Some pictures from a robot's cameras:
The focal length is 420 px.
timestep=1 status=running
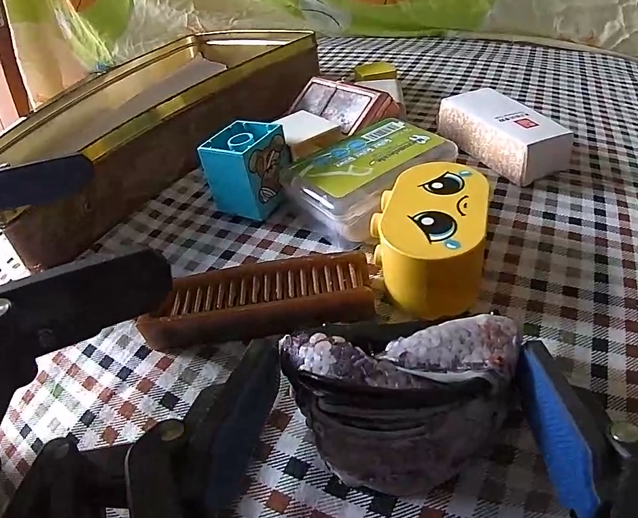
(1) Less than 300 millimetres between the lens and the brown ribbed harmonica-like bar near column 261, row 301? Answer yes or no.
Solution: yes
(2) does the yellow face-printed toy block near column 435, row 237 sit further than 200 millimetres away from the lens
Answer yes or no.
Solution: no
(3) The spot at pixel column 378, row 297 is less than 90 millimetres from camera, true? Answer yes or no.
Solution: no
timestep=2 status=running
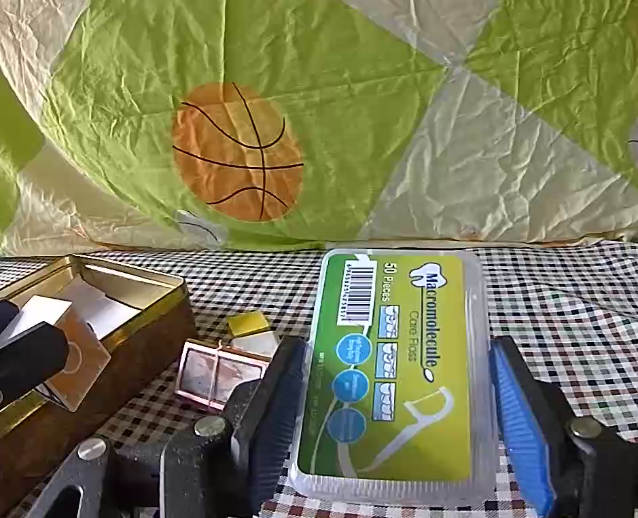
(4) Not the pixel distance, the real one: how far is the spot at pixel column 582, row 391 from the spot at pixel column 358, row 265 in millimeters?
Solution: 204
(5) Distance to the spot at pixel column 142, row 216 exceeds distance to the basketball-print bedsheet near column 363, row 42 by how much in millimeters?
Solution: 131
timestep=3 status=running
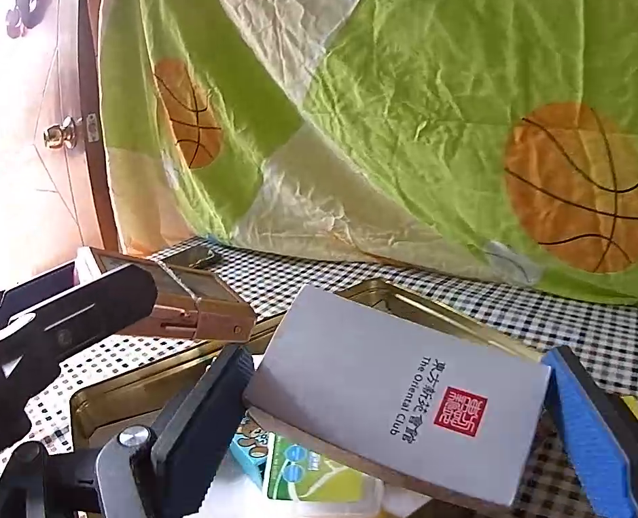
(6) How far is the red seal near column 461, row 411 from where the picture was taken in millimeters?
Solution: 93
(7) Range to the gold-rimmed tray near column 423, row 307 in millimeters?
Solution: 338
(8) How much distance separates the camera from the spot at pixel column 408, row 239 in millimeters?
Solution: 473
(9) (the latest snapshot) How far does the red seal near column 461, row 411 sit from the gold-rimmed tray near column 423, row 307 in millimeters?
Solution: 250
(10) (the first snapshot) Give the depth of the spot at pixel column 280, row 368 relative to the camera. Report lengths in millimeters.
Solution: 115
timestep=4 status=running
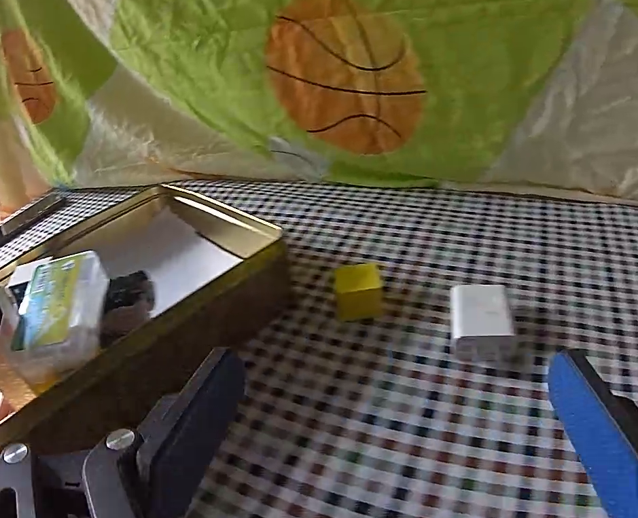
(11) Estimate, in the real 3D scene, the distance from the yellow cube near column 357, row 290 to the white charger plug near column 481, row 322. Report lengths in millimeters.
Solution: 79
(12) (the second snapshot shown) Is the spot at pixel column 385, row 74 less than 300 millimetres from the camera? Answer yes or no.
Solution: no
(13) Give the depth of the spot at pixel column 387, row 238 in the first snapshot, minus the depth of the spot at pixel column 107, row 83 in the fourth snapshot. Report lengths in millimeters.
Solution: -335
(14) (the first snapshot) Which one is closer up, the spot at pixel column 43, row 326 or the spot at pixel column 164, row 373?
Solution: spot at pixel column 43, row 326
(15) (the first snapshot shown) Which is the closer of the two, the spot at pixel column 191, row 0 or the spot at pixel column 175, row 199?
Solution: spot at pixel column 175, row 199
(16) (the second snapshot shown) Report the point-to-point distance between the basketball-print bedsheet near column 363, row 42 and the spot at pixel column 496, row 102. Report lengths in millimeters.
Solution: 153
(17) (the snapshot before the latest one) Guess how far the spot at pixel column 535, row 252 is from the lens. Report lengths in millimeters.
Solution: 368
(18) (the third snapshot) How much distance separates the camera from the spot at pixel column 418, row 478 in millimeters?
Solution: 85
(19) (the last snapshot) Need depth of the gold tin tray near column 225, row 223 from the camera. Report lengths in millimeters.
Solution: 335
